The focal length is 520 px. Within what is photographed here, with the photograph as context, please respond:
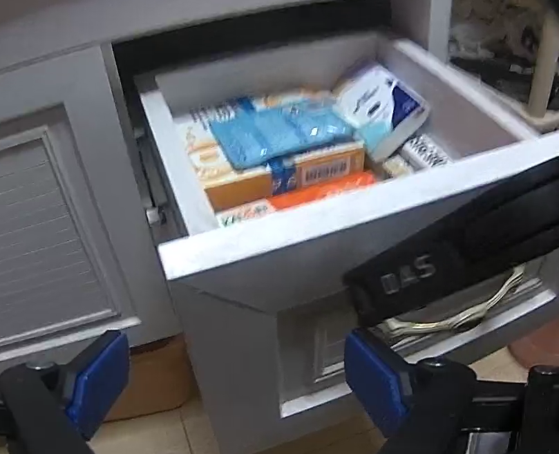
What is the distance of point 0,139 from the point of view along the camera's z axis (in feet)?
1.146

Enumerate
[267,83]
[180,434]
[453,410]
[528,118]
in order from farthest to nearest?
[180,434]
[528,118]
[267,83]
[453,410]

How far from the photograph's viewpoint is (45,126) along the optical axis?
360 millimetres

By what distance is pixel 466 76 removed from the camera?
640 millimetres

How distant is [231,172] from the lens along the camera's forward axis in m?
0.370

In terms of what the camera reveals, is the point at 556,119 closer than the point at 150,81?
No

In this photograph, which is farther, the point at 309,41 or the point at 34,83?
the point at 309,41

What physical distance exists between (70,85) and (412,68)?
0.280 m

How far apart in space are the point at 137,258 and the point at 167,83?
16.4cm

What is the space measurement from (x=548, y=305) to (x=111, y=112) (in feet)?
1.153

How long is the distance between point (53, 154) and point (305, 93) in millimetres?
233

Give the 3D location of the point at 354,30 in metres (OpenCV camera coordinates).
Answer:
(0.075, -0.187, 0.467)

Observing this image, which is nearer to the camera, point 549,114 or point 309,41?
point 309,41

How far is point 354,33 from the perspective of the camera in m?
0.461

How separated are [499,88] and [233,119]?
15.05 inches

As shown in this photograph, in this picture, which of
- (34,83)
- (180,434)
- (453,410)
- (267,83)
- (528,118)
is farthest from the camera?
(180,434)

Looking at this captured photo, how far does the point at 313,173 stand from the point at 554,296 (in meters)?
0.200

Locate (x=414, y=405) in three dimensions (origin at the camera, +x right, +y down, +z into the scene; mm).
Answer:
(24, 31, 84)

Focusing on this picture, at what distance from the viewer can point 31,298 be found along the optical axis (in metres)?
0.466

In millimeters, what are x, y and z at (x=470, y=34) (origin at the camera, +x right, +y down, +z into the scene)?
(272, -266, 655)

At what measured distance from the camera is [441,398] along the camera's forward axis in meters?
0.086

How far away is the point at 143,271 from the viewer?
1.581 ft

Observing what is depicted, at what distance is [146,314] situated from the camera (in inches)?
20.59
